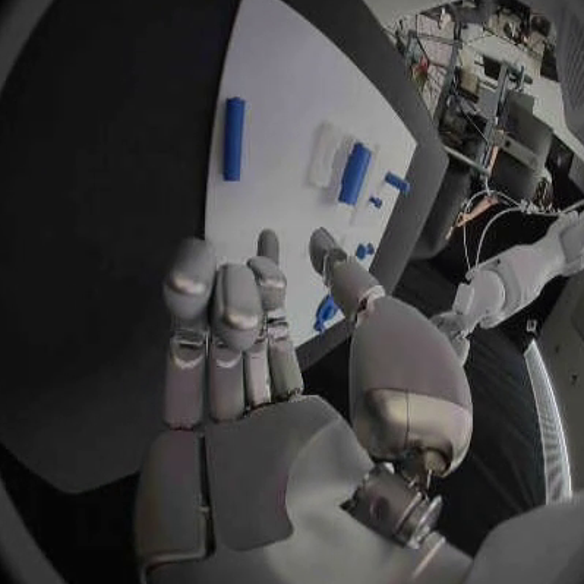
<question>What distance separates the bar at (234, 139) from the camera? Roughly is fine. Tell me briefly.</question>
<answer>Measured from the camera, the bar at (234, 139) is 5 inches away.</answer>
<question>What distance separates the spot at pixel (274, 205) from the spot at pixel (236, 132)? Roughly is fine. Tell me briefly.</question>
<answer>From the spot at pixel (274, 205) to the spot at pixel (236, 132) it is 3 inches.</answer>
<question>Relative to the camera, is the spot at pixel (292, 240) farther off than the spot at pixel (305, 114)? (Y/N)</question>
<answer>Y</answer>
